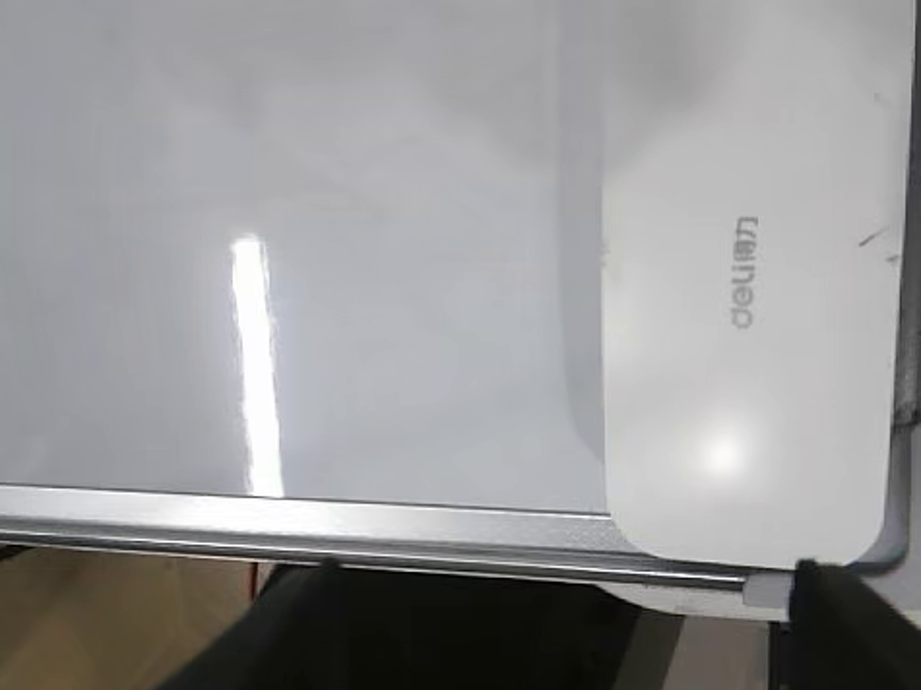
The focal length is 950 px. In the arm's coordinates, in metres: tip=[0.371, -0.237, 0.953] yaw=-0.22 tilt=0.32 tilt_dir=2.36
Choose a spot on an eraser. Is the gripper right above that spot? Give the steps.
Eraser: at (759, 349)
Where the gripper would land: (666, 440)
Offset right in the image ≈ 0.019 m
Offset up in the image ≈ 0.021 m
Image right, in the arm's axes = (cos(yaw), sin(yaw)) = (cos(-0.22), sin(-0.22)) = (0.976, -0.218)
Image up, in the arm's axes = (-sin(yaw), cos(yaw)) = (0.218, 0.976)
Move = offset right × image right + offset up × image up = 0.019 × (0.976, -0.218) + 0.021 × (0.218, 0.976) = (0.023, 0.016) m
New position = tip + move = (0.371, -0.237) + (0.023, 0.016) = (0.394, -0.221) m
Distance to move = √(0.023² + 0.016²) = 0.028 m
Lined up (within 0.02 m)? 0.028 ≥ 0.02, so no
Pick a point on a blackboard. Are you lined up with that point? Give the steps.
Blackboard: at (332, 252)
Where the gripper would land: (666, 440)
Offset right in the image ≈ -0.095 m
Offset up in the image ≈ 0.036 m
Image right, in the arm's axes = (cos(yaw), sin(yaw)) = (cos(-0.22), sin(-0.22)) = (0.976, -0.218)
Image up, in the arm's axes = (-sin(yaw), cos(yaw)) = (0.218, 0.976)
Move = offset right × image right + offset up × image up = -0.095 × (0.976, -0.218) + 0.036 × (0.218, 0.976) = (-0.085, 0.056) m
New position = tip + move = (0.371, -0.237) + (-0.085, 0.056) = (0.286, -0.181) m
Distance to move = √((-0.085)² + 0.056²) = 0.102 m
Lined up (within 0.02 m)? 0.102 ≥ 0.02, so no
